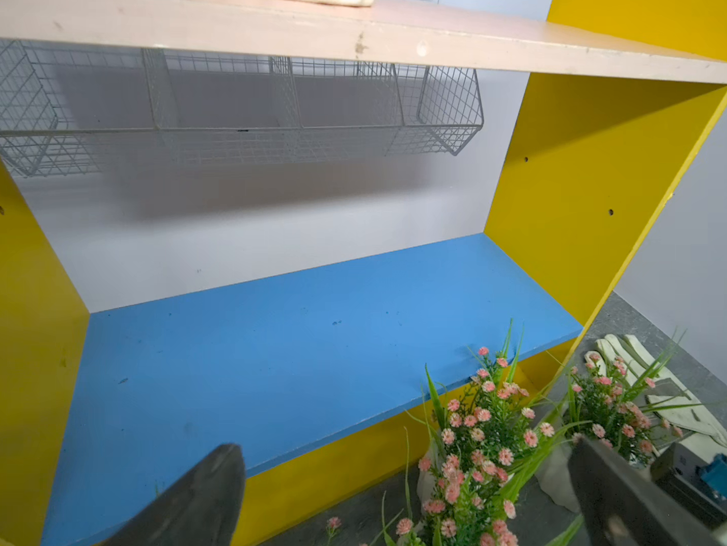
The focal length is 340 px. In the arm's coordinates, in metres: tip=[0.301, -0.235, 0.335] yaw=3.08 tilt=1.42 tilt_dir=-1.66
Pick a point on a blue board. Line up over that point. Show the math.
Blue board: pixel (271, 365)
Where the gripper would land: below the picture
Gap right in the picture ≈ -0.098 m
Gap up in the picture ≈ 0.162 m
Picture right, in the arm's axes = (cos(yaw), sin(yaw)) = (cos(3.08), sin(3.08)) = (-0.998, 0.062)
Picture up, in the arm's axes = (-sin(yaw), cos(yaw)) = (-0.062, -0.998)
Move = gap right * picture right + gap up * picture up = -0.098 * (-0.998, 0.062) + 0.162 * (-0.062, -0.998) = (0.088, -0.168) m
New position = tip + move = (0.301, -0.235) + (0.088, -0.168) = (0.389, -0.403) m
Length of the move = sqrt(0.088^2 + (-0.168)^2) = 0.190 m
Already lined up (within 0.02 m)? 0.190 >= 0.02, so no
